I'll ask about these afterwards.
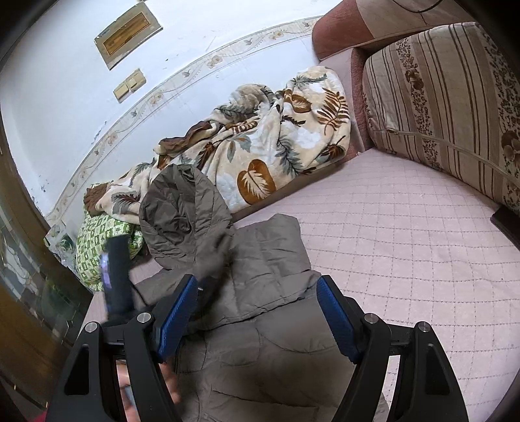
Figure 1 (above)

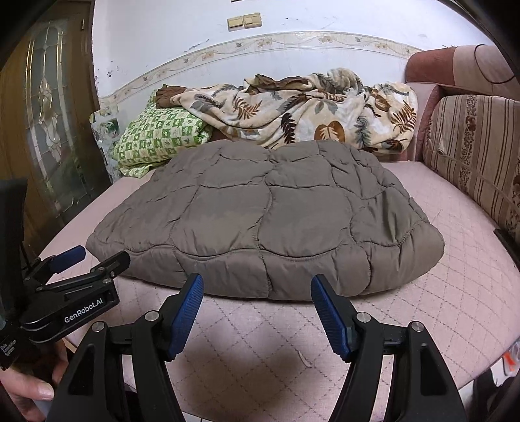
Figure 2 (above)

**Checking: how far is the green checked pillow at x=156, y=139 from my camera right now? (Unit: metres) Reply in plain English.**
The green checked pillow at x=156, y=139 is at a depth of 0.663 m.

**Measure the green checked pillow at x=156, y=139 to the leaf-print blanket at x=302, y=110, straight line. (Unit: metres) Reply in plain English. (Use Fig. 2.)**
The segment joining the green checked pillow at x=156, y=139 and the leaf-print blanket at x=302, y=110 has a length of 0.563 m.

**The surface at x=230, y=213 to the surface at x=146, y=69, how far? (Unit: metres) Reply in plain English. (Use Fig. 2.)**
The straight-line distance between the surface at x=230, y=213 and the surface at x=146, y=69 is 1.254 m.

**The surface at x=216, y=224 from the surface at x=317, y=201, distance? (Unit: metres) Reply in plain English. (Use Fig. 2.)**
The 3D distance between the surface at x=216, y=224 and the surface at x=317, y=201 comes to 0.114 m.

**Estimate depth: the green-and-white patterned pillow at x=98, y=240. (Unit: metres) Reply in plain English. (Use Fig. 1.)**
In camera coordinates, the green-and-white patterned pillow at x=98, y=240 has a depth of 0.585 m.

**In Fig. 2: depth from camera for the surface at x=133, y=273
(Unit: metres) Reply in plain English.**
The camera is separated from the surface at x=133, y=273 by 0.238 m.

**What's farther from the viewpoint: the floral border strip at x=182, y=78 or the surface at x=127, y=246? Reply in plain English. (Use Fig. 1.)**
For the floral border strip at x=182, y=78 versus the surface at x=127, y=246, the deeper object is the floral border strip at x=182, y=78.

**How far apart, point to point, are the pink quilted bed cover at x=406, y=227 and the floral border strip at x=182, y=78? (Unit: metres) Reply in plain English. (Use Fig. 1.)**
A string stretched from the pink quilted bed cover at x=406, y=227 to the floral border strip at x=182, y=78 would measure 0.931 m.

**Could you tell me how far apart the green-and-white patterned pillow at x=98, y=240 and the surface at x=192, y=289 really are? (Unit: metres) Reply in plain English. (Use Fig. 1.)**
A straight line from the green-and-white patterned pillow at x=98, y=240 to the surface at x=192, y=289 would be 0.750 m long.

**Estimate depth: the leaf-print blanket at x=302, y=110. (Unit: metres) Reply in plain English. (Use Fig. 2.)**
From where the picture was taken, the leaf-print blanket at x=302, y=110 is about 0.614 m away.

